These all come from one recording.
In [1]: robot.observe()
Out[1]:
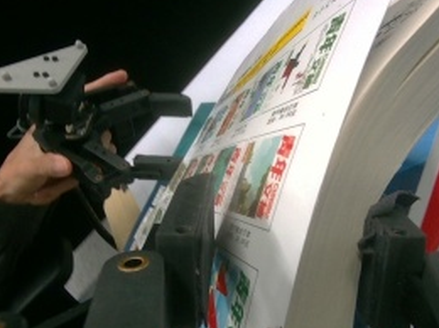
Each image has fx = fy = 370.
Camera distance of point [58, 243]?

I'd estimate 16.9 inches.

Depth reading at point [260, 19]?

Approximately 19.7 inches.

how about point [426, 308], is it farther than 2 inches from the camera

Yes

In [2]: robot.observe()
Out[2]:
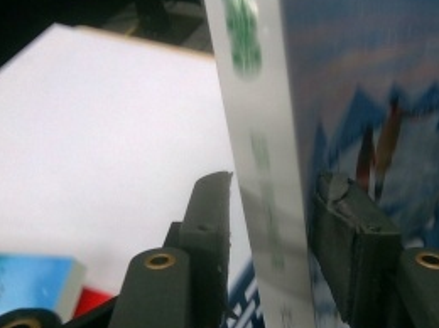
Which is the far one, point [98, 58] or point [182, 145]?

Point [98, 58].

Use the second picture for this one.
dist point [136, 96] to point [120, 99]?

~0.7 inches

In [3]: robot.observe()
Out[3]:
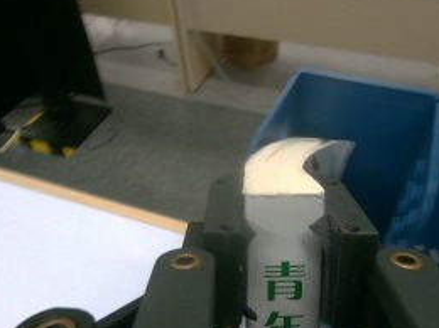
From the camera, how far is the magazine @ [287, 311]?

Roughly 3.4 inches from the viewpoint.

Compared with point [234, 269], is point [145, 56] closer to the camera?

No

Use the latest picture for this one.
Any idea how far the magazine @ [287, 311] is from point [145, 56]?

Straight line: 85.0 inches.

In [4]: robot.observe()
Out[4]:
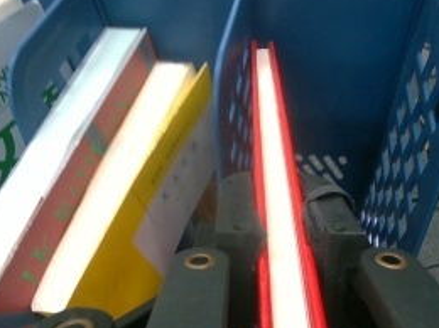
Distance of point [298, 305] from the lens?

Depth: 2.7 inches.

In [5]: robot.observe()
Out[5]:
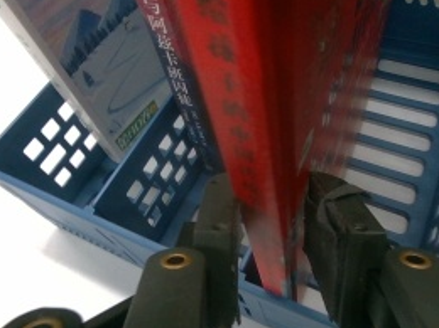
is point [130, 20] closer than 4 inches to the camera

No

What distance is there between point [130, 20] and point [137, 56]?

About 1.0 inches.

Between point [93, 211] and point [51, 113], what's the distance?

I get 3.8 inches.

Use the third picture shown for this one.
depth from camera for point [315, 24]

Somewhere near 54.1 inches.

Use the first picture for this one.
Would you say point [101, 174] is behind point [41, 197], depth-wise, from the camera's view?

No

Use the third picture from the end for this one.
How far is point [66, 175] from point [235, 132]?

approx 27.8 inches

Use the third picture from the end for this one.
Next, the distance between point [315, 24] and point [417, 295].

That's roughly 57.6 inches.

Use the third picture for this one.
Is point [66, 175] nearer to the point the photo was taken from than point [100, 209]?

No

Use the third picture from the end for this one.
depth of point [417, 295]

The camera is 2.3 inches from point [417, 295].

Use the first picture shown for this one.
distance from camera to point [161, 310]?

It's about 2.2 inches away.

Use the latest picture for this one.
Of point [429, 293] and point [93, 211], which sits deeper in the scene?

Point [93, 211] lies farther out.

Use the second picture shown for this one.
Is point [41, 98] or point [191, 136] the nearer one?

Point [191, 136] sits closer.

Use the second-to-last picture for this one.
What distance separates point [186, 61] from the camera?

That's 8.6 inches.

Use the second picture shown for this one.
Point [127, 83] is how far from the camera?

It's about 17.9 inches away.

